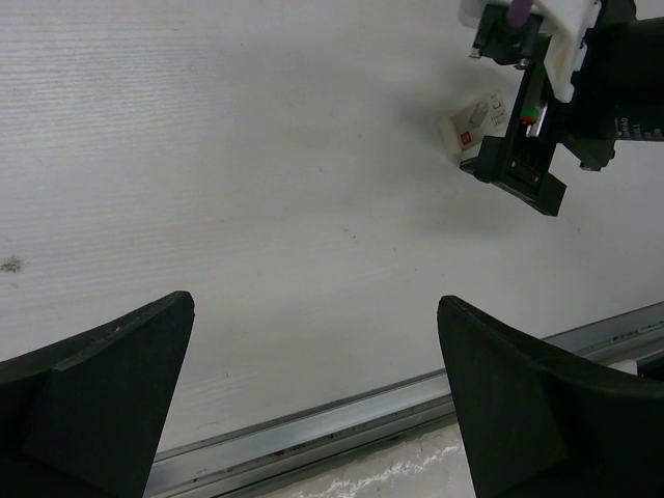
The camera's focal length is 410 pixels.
Judging by eye, the point at (283, 299) is 11 inches from the camera.
From the camera's viewpoint, the farther of the point at (214, 189) and the point at (397, 307) is the point at (397, 307).
Relative to the camera, the point at (98, 239) sits at a depth of 10 inches.
Comparing the point at (470, 82) with the point at (165, 278), the object at greater depth is the point at (470, 82).
The camera depth at the point at (509, 204) is 14 inches.
A straight line from the point at (470, 82) to the point at (397, 307) would be 7 inches long.
The point at (98, 239) lies at a distance from the point at (283, 299) of about 5 inches.
